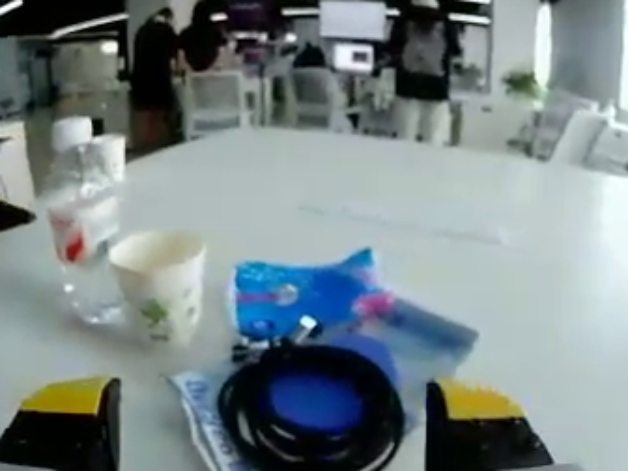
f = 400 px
Who's closer to the camera, the surface at (342,468) or the surface at (77,307)?
a: the surface at (342,468)
b: the surface at (77,307)

a

Quick check: how far is the surface at (599,139) from the surface at (77,307)?
a: 3.995 meters
b: 2.026 meters

b

Can you tell how far the surface at (215,38) is from the camera?
a: 0.606 meters
b: 2.816 meters
c: 0.281 meters
d: 1.306 meters

b

